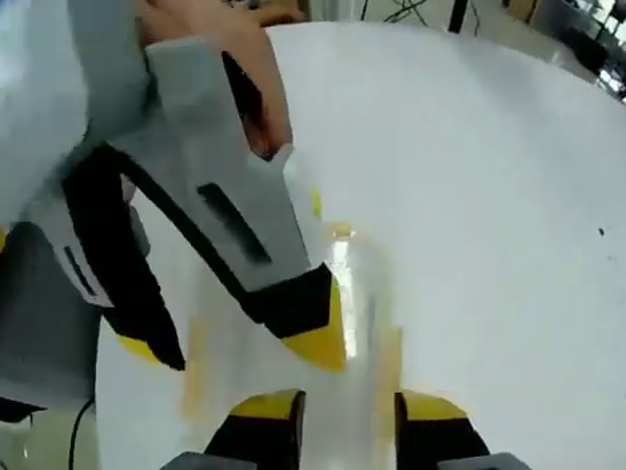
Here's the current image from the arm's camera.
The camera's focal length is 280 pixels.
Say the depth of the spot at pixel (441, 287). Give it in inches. 8.5 inches from the camera.
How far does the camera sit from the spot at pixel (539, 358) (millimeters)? Maybe 172 millimeters.
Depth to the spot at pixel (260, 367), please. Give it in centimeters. 20.1 centimeters.
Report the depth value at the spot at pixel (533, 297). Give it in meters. About 0.199 meters from the camera.
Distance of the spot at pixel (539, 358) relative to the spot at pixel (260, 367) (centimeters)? 24.4 centimeters or so.
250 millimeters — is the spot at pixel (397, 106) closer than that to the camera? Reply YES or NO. NO
